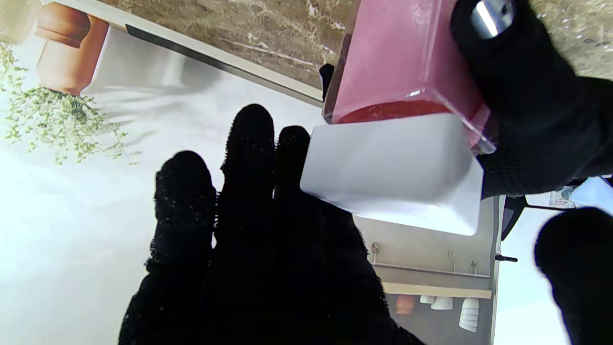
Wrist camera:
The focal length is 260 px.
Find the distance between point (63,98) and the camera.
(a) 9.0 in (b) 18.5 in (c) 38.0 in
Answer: (b)
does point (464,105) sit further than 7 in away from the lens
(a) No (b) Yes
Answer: (a)
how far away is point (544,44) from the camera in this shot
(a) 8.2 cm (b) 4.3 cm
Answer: (a)
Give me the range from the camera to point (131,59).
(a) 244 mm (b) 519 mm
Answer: (b)
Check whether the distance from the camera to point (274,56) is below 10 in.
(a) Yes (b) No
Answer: (b)
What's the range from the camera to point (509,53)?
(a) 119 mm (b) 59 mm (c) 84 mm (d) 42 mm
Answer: (c)
